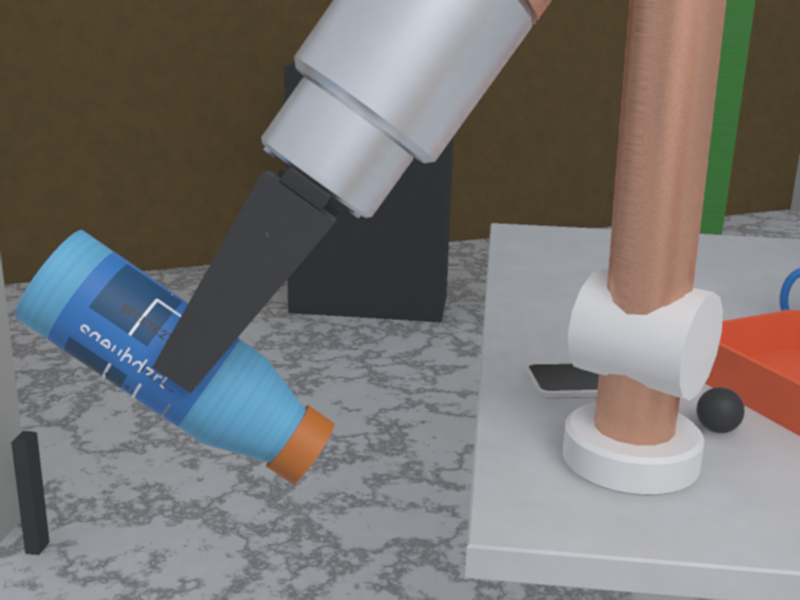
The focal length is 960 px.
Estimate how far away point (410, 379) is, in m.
3.035
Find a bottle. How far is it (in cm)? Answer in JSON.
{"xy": [133, 335], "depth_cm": 35.9}
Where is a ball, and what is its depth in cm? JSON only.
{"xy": [720, 410], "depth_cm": 86.6}
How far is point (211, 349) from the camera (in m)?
0.351
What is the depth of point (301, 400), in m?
2.872
